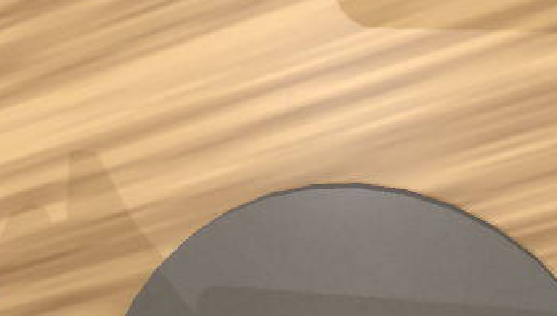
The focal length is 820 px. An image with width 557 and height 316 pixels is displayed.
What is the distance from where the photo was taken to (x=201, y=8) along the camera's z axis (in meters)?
0.139

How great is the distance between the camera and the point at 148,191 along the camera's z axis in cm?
14.7

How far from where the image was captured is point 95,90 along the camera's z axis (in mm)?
145

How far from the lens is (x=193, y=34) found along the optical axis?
0.140 metres

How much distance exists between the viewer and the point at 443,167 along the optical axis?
5.40 inches

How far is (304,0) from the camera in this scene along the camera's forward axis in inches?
5.35

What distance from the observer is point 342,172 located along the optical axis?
140mm
